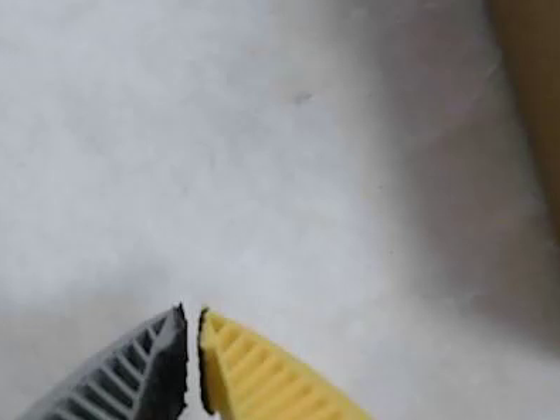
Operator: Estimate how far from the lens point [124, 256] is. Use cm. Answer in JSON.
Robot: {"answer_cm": 17.1}
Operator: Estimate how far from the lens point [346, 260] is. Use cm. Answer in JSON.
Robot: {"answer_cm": 17.5}
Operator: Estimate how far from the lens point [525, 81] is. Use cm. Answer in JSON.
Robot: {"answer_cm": 18.1}
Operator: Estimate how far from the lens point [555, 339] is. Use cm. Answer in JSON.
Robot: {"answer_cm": 17.4}
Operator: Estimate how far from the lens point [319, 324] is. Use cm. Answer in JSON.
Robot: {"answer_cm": 17.1}
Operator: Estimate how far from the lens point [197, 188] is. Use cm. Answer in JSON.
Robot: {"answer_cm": 17.5}
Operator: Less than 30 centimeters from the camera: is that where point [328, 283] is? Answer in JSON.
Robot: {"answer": true}
